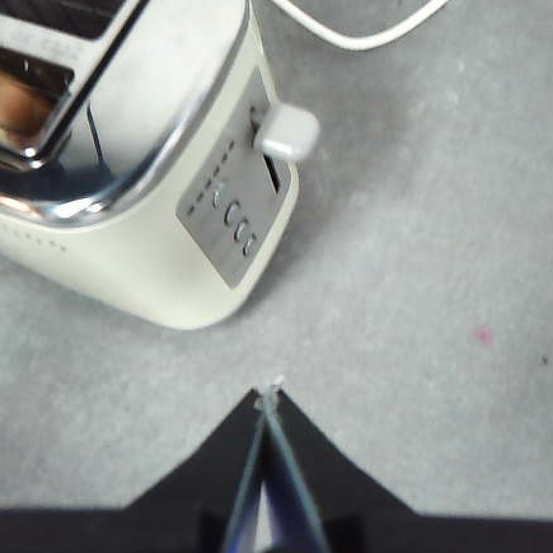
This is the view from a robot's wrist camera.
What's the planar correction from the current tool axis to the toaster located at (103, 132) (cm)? The gripper should go 7.1 cm left and 4.7 cm up.
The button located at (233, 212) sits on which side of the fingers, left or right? The button located at (233, 212)? left.
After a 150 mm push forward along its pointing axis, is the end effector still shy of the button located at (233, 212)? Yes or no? yes
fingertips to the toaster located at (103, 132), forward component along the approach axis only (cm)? The toaster located at (103, 132): 14.1 cm.
